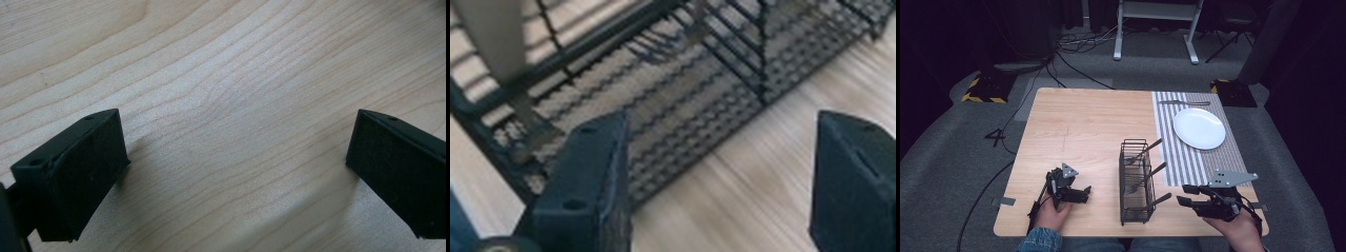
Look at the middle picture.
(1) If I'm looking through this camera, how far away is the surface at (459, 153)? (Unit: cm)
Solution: 30.3
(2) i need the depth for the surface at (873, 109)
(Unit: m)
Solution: 0.278
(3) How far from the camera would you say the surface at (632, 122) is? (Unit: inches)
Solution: 11.5
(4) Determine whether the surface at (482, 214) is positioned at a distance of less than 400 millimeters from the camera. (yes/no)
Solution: Yes
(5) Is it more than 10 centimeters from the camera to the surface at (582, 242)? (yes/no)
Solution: No
